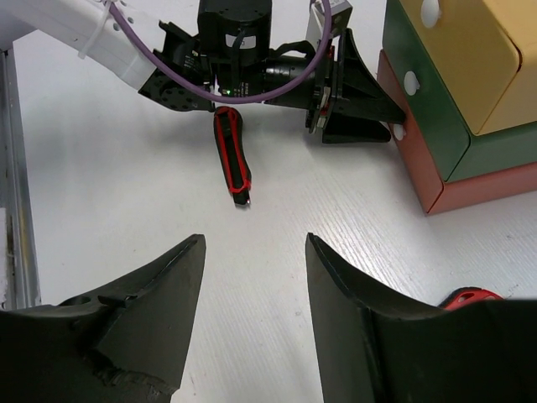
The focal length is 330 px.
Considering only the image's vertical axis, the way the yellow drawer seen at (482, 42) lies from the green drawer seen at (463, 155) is up.
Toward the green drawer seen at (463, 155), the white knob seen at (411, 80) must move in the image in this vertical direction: down.
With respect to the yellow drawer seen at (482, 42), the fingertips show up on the left side of the frame.
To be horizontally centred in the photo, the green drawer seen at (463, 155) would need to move left.
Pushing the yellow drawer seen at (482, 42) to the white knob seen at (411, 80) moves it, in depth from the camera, farther
